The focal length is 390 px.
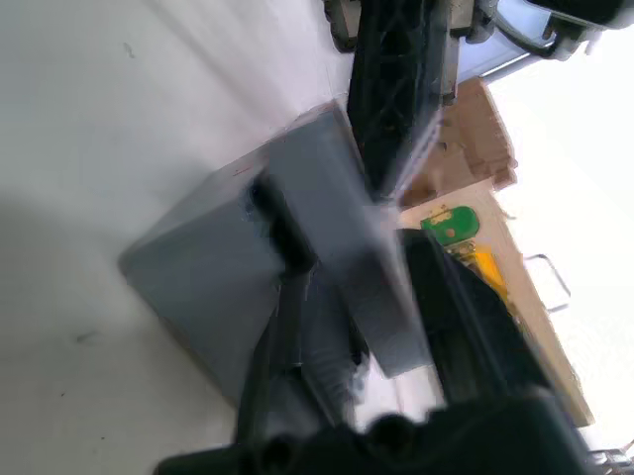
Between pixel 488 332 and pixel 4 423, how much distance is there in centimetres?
7.9

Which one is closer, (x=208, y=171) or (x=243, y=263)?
(x=243, y=263)

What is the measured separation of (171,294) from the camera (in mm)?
91

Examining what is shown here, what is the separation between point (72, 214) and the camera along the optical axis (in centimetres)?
8.2

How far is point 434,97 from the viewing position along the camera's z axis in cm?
11.2

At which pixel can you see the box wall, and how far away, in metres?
(199, 277), 0.091 metres

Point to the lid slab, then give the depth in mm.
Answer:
[362, 213], 94 mm

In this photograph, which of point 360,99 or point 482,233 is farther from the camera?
point 482,233

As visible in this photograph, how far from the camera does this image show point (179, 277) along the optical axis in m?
0.09

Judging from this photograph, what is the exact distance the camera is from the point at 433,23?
115 millimetres

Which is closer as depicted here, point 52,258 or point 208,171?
point 52,258

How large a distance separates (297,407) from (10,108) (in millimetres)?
79

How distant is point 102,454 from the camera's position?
0.244 ft

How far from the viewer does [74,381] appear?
0.237 feet

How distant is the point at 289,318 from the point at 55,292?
0.148ft

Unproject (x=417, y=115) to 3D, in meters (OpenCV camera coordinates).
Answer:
(0.027, -0.033, 0.107)

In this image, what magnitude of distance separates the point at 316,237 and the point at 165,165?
0.06m

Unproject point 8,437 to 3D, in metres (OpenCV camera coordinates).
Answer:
(-0.049, 0.032, 0.061)

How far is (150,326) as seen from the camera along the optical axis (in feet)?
0.30
